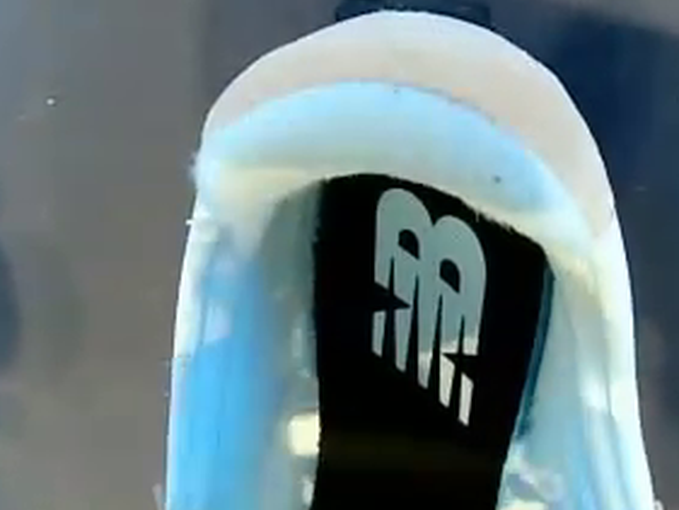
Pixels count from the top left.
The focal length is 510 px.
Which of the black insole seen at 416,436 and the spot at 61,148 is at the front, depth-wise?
The black insole seen at 416,436.

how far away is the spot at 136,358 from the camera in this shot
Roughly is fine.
193 mm.

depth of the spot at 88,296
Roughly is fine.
193 mm.

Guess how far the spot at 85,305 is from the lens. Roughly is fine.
194 mm.

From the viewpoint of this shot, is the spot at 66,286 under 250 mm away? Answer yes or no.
Yes.

